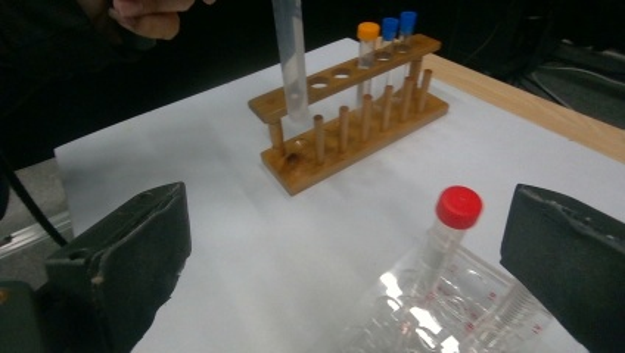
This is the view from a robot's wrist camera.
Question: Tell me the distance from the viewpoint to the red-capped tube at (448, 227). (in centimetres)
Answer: 16.1

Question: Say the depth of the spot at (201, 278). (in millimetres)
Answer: 275

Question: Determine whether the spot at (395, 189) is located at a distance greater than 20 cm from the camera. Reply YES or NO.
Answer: YES

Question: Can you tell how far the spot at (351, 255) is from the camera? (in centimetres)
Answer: 28.3

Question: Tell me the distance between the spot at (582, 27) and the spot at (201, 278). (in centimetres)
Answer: 233.2

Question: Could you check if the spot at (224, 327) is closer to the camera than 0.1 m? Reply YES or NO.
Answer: NO

